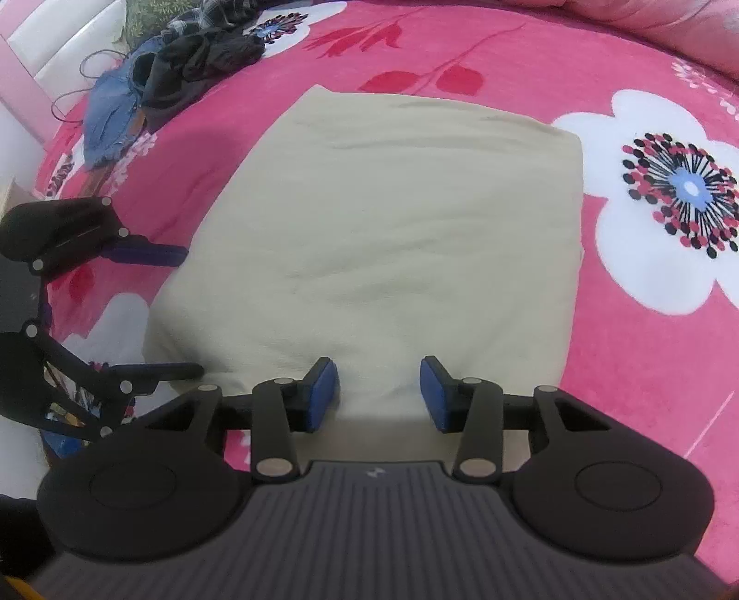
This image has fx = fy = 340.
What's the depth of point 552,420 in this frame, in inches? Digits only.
2.8
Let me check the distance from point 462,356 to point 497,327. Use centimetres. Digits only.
2.1
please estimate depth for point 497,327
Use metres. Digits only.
0.148
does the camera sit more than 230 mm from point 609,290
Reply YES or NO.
NO
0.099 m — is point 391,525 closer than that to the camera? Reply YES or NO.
YES
